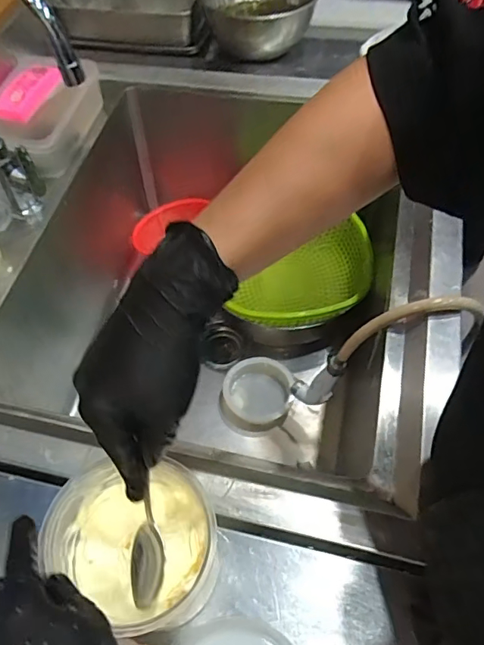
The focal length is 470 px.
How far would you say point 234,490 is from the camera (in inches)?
17.97

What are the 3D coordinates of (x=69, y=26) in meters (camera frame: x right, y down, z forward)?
(-0.323, -0.541, 0.951)

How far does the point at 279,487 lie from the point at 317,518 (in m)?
0.048

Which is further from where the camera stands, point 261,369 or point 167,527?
point 261,369

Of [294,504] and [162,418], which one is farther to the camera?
[294,504]

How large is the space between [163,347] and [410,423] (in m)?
0.355

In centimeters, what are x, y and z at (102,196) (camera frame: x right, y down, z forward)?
(-28.0, -24.5, 97.6)

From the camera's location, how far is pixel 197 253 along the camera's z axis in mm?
269

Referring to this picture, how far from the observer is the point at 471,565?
0.266 m

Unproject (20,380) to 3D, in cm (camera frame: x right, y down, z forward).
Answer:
(-34.4, 9.2, 70.8)

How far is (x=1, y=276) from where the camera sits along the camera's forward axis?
667 millimetres

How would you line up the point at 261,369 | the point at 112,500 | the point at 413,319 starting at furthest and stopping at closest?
the point at 261,369
the point at 413,319
the point at 112,500

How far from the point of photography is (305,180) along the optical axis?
29.0 centimetres

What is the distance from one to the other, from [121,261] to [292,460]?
61.6 cm

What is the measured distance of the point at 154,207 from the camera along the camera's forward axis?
1.068 m

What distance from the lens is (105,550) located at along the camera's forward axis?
0.359m

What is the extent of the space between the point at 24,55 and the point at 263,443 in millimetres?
806

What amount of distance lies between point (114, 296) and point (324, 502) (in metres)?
0.676

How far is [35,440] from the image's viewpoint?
0.488m

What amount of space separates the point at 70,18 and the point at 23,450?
0.832 m

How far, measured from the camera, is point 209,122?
3.127 feet

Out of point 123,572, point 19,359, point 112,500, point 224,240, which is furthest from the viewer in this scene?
point 19,359

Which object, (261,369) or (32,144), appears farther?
(261,369)
